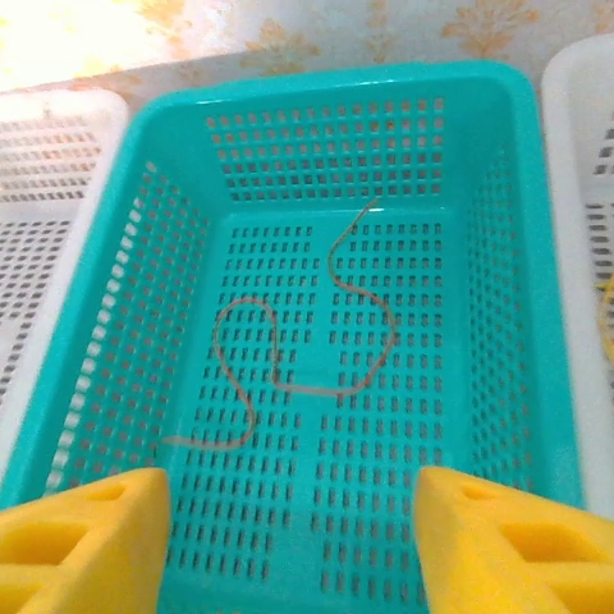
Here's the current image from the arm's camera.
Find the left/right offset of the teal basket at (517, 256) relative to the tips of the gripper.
Right 115 millimetres.
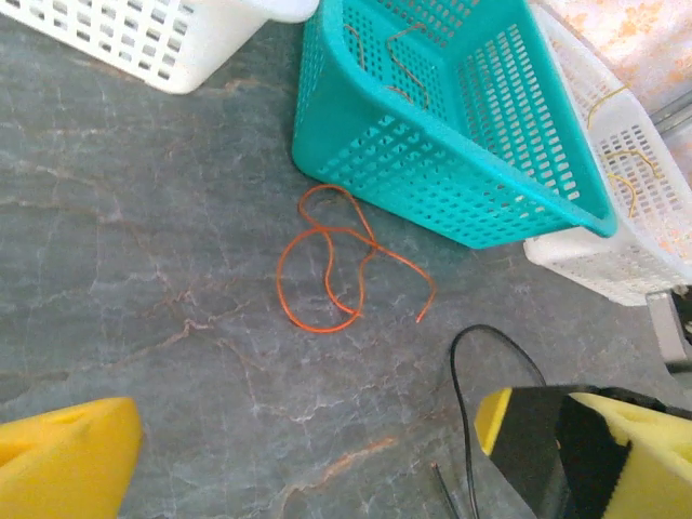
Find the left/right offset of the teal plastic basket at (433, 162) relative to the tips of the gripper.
Right 52 millimetres.
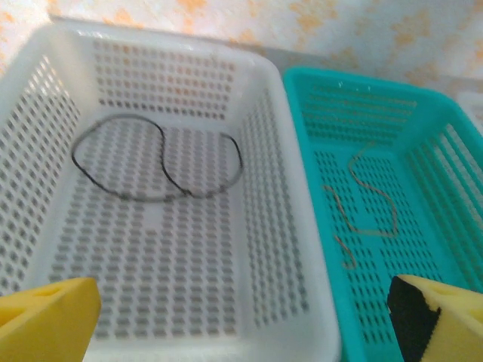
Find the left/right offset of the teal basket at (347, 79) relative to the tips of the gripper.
Right 136 millimetres.
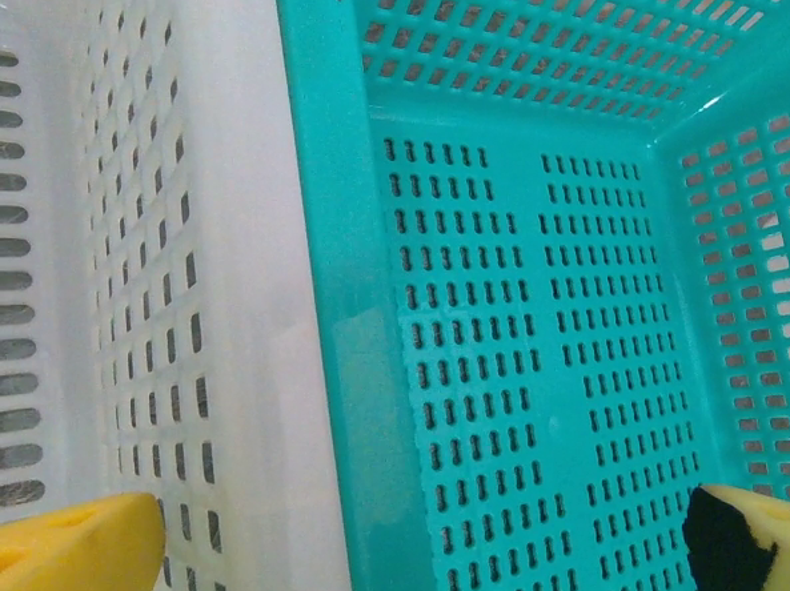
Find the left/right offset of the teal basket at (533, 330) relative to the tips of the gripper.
Right 45 millimetres.
